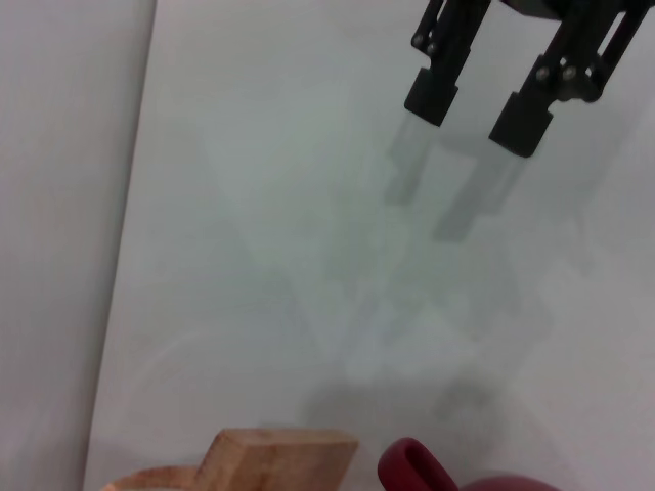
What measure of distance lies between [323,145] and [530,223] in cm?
13.3

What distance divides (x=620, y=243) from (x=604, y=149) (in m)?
0.05

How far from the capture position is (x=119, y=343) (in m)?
0.41

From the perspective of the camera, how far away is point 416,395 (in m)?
0.32

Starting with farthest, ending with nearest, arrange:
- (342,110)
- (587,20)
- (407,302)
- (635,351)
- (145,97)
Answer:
(145,97) → (342,110) → (407,302) → (635,351) → (587,20)

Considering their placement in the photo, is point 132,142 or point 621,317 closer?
point 621,317

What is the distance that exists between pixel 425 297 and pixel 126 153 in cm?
24.5

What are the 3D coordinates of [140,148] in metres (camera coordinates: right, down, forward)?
(-0.127, -0.071, 0.443)

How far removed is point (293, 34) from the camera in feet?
1.37

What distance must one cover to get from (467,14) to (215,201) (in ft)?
0.64

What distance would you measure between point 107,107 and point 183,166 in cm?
7.3

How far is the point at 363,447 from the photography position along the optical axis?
1.075 feet

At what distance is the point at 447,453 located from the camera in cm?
31.1

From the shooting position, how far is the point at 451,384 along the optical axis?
1.047 ft

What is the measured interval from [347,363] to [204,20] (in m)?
0.27

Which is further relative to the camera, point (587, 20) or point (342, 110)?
point (342, 110)

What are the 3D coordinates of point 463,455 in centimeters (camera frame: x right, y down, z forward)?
(7.0, 10.2, 30.8)

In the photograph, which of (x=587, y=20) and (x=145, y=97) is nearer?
(x=587, y=20)

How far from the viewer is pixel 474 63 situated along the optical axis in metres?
0.36

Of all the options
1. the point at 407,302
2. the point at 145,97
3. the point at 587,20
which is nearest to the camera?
the point at 587,20

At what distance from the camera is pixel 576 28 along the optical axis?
0.753ft

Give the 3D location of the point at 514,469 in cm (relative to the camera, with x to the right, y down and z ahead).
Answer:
(9.2, 10.5, 29.8)

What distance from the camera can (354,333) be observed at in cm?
34.6
